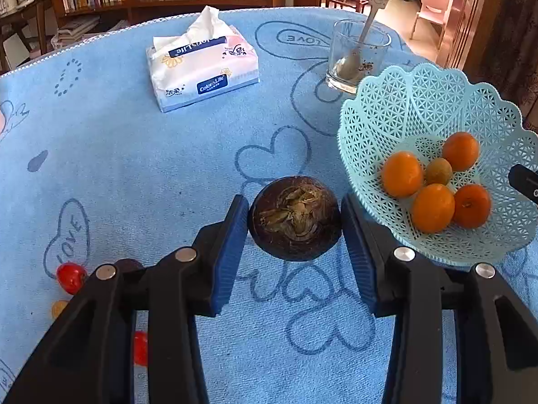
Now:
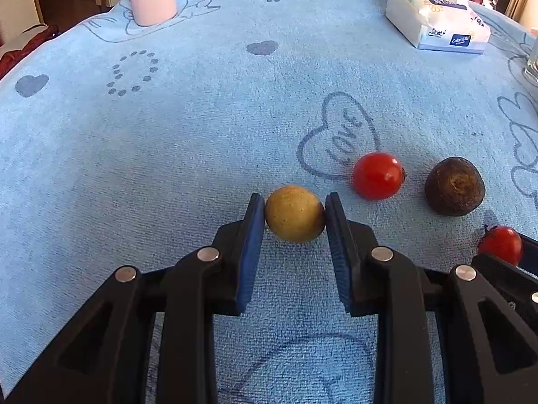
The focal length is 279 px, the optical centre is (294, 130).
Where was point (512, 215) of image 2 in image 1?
hidden
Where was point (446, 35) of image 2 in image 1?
[187, 88]
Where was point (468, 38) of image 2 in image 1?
[223, 77]
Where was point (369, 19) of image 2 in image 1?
[132, 87]
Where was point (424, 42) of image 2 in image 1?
[167, 104]
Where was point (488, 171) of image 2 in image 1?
hidden
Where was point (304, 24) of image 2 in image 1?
[73, 119]
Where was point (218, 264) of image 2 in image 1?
on the gripper
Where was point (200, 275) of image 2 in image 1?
on the gripper
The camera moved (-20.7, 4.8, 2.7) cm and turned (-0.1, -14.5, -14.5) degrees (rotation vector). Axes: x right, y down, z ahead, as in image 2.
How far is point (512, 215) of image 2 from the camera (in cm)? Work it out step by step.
Same point in image 1: hidden, so can't triangulate
Depth: about 14.9 cm
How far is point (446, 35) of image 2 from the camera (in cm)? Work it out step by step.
Same point in image 1: (187, 88)
Lens distortion: too large to triangulate
Depth: about 28.0 cm
